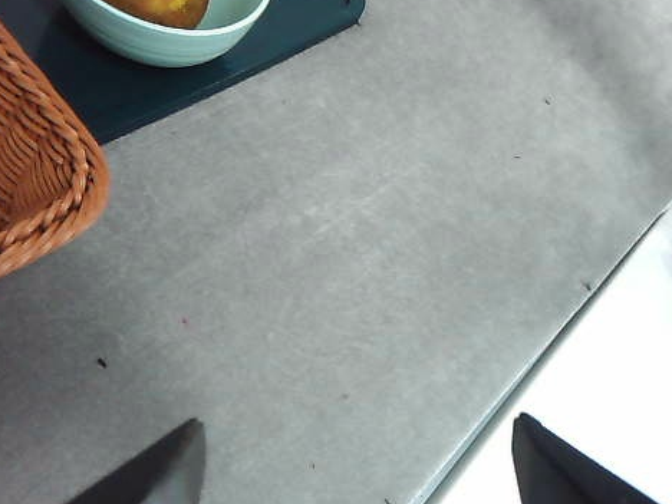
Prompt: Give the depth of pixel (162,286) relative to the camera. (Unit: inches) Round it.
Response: 13 in

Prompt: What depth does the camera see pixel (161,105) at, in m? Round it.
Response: 0.38 m

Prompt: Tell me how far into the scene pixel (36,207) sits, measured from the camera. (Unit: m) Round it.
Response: 0.29 m

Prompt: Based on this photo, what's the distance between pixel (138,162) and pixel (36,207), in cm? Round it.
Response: 8 cm

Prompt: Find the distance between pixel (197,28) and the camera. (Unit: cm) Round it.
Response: 41 cm

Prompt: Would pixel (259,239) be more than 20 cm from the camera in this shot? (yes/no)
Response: yes

